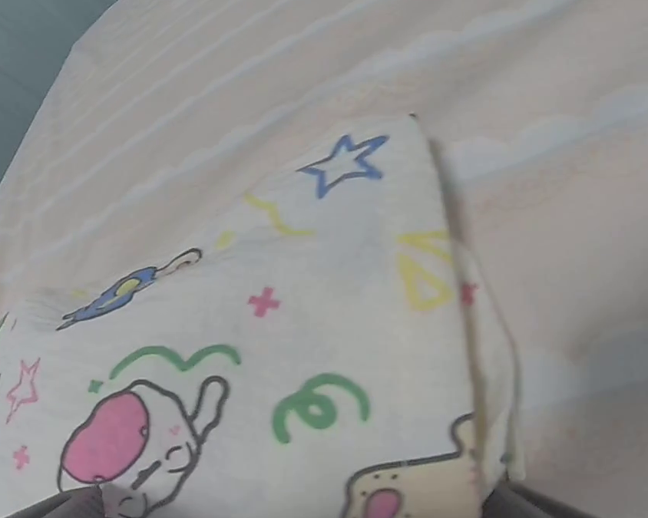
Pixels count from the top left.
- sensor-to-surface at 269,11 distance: 287 millimetres
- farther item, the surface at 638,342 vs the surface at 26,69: The surface at 26,69
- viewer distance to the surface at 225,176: 200 millimetres
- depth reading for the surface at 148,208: 226 millimetres
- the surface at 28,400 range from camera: 96 millimetres
